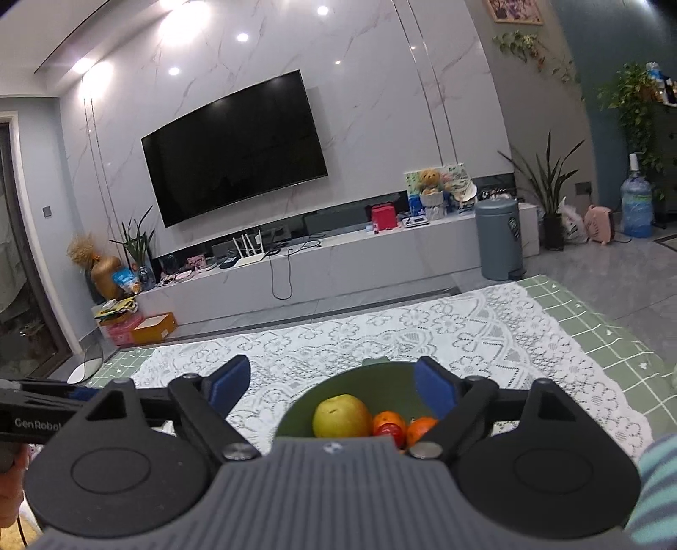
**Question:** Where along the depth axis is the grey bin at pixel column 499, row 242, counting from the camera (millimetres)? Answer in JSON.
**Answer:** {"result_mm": 1446}

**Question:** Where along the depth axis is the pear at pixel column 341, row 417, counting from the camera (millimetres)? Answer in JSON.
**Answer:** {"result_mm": 293}

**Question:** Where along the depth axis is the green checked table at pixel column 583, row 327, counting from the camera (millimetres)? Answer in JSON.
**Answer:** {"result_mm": 392}

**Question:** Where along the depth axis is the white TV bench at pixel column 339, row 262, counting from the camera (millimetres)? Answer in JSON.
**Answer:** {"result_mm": 1821}

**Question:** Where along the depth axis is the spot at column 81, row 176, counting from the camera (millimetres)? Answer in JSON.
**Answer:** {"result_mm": 2040}

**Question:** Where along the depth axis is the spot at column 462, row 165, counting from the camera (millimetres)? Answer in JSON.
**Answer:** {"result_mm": 1762}

